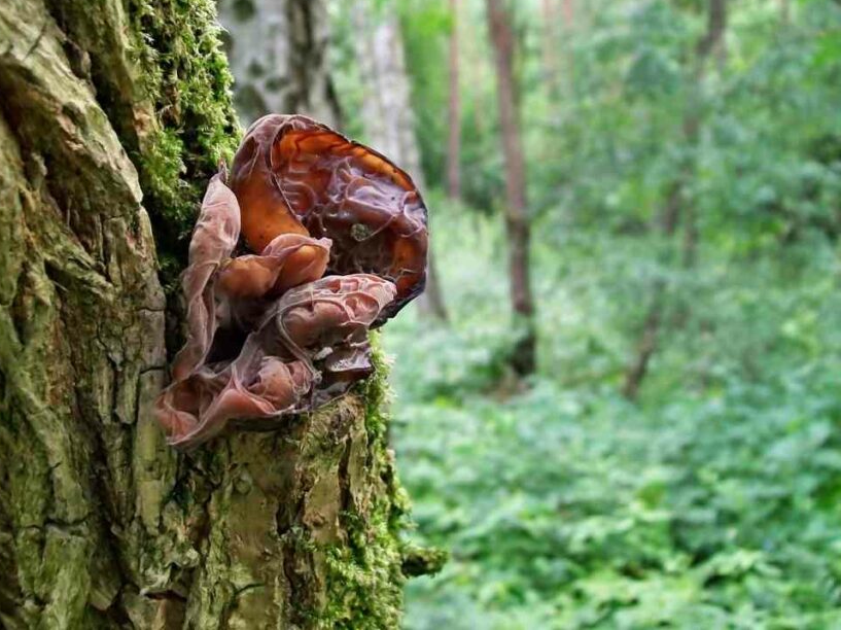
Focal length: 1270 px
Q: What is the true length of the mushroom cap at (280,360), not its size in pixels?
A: 2.6in
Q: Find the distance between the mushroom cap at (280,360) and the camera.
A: 11.9in
